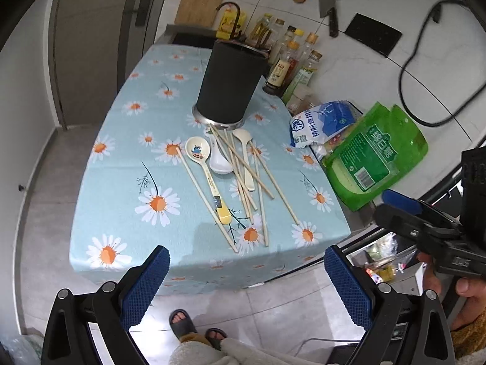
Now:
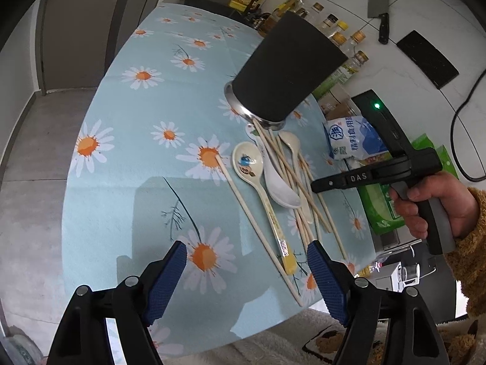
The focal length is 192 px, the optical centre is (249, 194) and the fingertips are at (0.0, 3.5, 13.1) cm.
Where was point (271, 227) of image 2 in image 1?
[210, 189]
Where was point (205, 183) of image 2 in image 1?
[167, 163]
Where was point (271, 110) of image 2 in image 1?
[221, 115]
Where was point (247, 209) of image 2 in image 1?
[193, 177]
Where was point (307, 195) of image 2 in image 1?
[251, 171]
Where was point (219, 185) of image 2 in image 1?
[176, 164]
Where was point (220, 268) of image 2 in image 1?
[168, 211]
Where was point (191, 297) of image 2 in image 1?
[145, 226]
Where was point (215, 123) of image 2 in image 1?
[180, 130]
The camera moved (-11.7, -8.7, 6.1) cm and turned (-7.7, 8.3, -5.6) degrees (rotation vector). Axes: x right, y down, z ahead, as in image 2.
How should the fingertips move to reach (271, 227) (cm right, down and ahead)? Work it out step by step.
In image 1: (210, 189)
Lens distortion: small
With the camera's turn undone = (210, 189) rotated by (7.7, -8.3, 5.6) degrees = (181, 157)
Parallax in x = 181 - 271 = -90 px
Pixels from centre = 181 - 249 = -68 px
Depth = (focal length × move right - pixels from centre × move ahead) / parallax = (192 × (-11.7) - (-68) × 6.1) / (-90) = (-2246.4 - (-414.8)) / (-90) = -1831.6 / (-90) = 20.4 cm
Right of the camera ≈ 2.5 cm
Down from the camera ≈ 3.6 cm
Offset = (right, down, depth) - fingertips = (2.5, 3.6, 20.4) - (0.0, 3.5, 13.1) = (2.5, 0.1, 7.3) cm
Between the fingers? no
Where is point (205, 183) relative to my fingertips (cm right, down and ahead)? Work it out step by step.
In image 1: (167, 163)
Lens distortion: too large to triangulate
Depth ≈ 18.9 cm
Right of the camera = (x - centre x) × depth / focal length = (205 - 249) × 18.9 / 192 = -4.3 cm
Down from the camera = (y - centre y) × depth / focal length = (183 - 194) × 18.9 / 192 = -1.1 cm
Offset = (right, down, depth) - fingertips = (-4.3, -1.1, 18.9) - (0.0, 3.5, 13.1) = (-4.3, -4.6, 5.8) cm
Between the fingers? no
